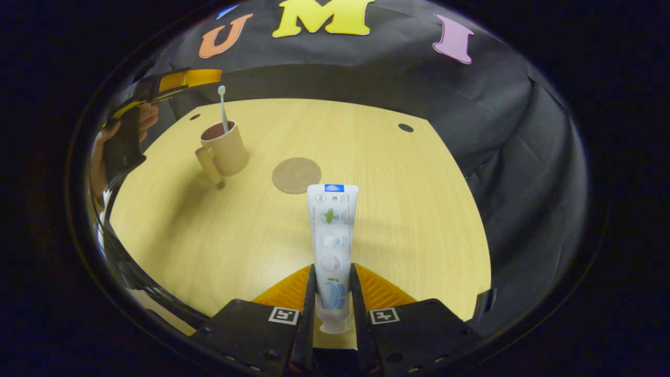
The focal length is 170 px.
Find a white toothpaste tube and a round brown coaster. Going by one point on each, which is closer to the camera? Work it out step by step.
White toothpaste tube: pixel (331, 198), depth ~ 11.9 cm
Round brown coaster: pixel (296, 173), depth ~ 31.1 cm
Depths: 11.9 < 31.1
Closer: white toothpaste tube
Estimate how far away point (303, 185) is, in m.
0.295
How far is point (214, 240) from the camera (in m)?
0.211
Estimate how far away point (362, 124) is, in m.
0.453
